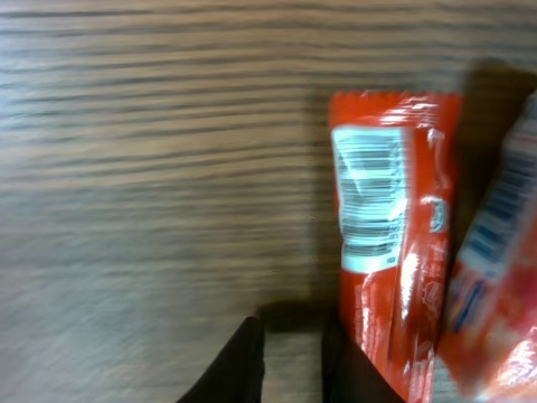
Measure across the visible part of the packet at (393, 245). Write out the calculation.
True size ≈ 2.4 cm
Opposite edges: (344, 241), (447, 250)
Size in pixels = √((447 - 344)² + (250 - 241)²) = 103 px
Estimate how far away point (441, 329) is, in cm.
8.4
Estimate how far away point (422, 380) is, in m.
0.087
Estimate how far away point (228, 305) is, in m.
0.095
